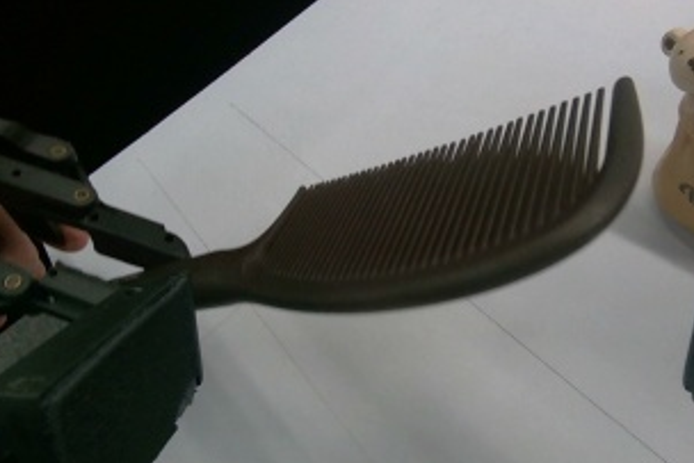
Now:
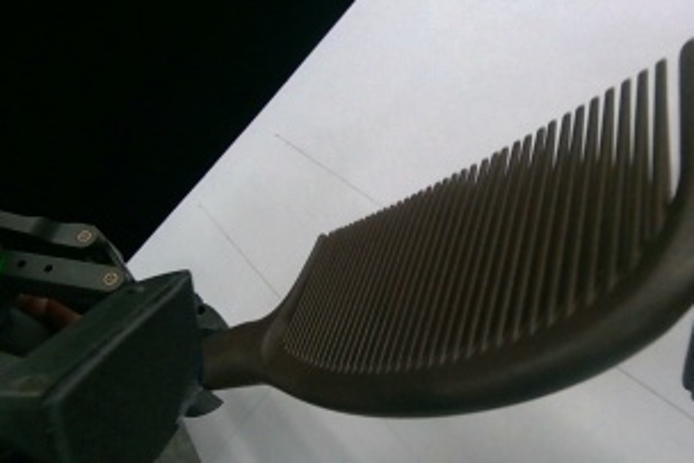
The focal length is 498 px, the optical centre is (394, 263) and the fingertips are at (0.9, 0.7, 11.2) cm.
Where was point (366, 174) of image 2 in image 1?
[318, 154]
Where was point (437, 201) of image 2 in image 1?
[420, 165]
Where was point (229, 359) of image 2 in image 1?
[204, 279]
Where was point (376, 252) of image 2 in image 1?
[360, 200]
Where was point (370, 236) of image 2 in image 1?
[355, 188]
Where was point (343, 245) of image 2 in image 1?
[326, 195]
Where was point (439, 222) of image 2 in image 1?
[421, 180]
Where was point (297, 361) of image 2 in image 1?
[281, 277]
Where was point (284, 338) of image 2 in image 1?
[264, 262]
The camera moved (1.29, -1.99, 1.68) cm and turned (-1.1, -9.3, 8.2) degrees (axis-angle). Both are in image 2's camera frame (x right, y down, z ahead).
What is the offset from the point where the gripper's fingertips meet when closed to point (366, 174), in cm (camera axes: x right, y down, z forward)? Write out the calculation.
Same point in image 1: (318, 154)
Lens distortion: small
With the camera's turn undone = (318, 154) rotated by (1.1, 9.3, -8.2) degrees = (384, 152)
Shift in y = 152 − 174 = -22 px
Pixels from centre = 152 − 263 = -111 px
Depth = (focal length × move down − pixels from centre × move ahead) ÷ shift = (498 × (-1.99) − (-111) × 1.68) ÷ (-22) = (-991.02 − (-186.48)) ÷ (-22) = -804.54 ÷ (-22) = 36.6 cm
Right of the camera = (x − centre x) × depth ÷ focal length = (366 − 394) × 36.6 ÷ 498 = -2.1 cm
Down from the camera = (y − centre y) × depth ÷ focal length = (174 − 263) × 36.6 ÷ 498 = -6.5 cm
From the fingertips = (right, down, depth) − fingertips = (-2.1, -6.5, 36.6) − (0.9, 0.7, 11.2) = (-3.0, -7.2, 25.4) cm
Between the fingers? no
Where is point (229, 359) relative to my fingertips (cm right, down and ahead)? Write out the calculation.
Same point in image 1: (204, 279)
Lens distortion: small
With the camera's turn undone = (204, 279) rotated by (1.1, 9.3, -8.2) degrees = (295, 289)
Shift in y = 289 − 359 = -70 px
Pixels from centre = 289 − 263 = 26 px
Depth = (focal length × move down − pixels from centre × move ahead) ÷ shift = (498 × (-1.99) − 26 × 1.68) ÷ (-70) = (-991.02 − 43.68) ÷ (-70) = -1034.7 ÷ (-70) = 14.8 cm
Right of the camera = (x − centre x) × depth ÷ focal length = (229 − 394) × 14.8 ÷ 498 = -4.9 cm
Down from the camera = (y − centre y) × depth ÷ focal length = (359 − 263) × 14.8 ÷ 498 = 2.9 cm
From the fingertips = (right, down, depth) − fingertips = (-4.9, 2.9, 14.8) − (0.9, 0.7, 11.2) = (-5.8, 2.2, 3.6) cm
Between the fingers? no
